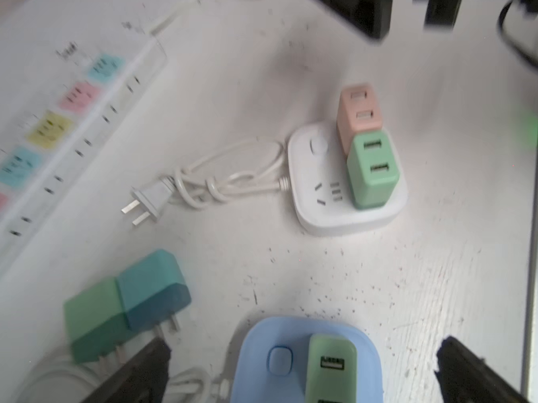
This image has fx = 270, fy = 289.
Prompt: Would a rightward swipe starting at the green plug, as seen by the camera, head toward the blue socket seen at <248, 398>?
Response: no

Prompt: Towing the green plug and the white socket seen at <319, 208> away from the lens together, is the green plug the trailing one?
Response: yes

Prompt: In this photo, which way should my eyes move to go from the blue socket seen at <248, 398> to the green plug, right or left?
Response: right

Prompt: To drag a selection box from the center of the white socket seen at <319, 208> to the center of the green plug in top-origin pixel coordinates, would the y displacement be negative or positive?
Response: positive

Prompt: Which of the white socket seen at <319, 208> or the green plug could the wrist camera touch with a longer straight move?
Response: the white socket

